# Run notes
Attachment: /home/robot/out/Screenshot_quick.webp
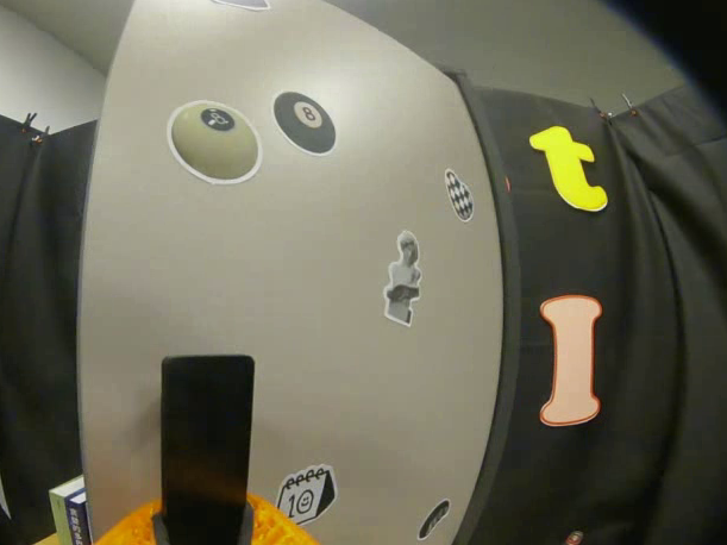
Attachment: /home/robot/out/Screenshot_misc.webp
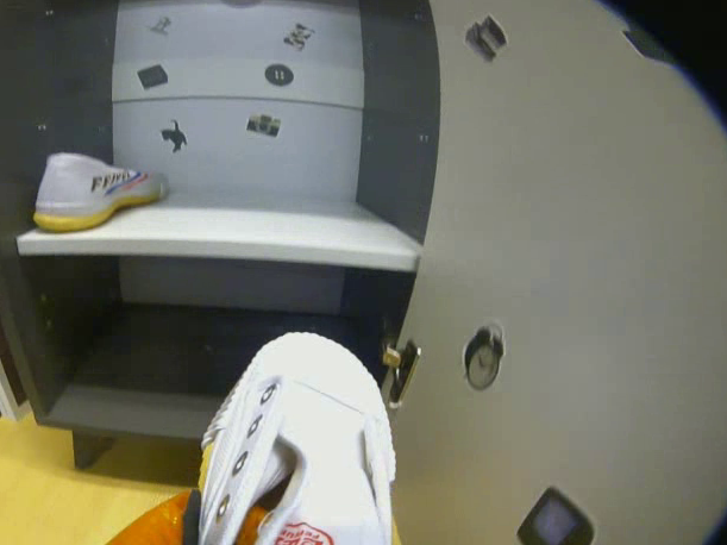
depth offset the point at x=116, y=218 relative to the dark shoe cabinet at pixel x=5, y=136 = 4.5 in.
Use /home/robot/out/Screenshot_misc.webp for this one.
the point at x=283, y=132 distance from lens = 19.5 in.
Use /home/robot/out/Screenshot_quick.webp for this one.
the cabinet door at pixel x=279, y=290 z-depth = 6.6 in.
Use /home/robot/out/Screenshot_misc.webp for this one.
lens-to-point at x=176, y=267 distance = 20.2 in.
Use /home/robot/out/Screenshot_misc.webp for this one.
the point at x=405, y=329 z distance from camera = 13.1 in.
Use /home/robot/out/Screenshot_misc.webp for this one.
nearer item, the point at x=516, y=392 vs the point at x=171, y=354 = The point at x=516, y=392.
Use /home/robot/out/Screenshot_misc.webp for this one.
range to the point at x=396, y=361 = 12.6 in.
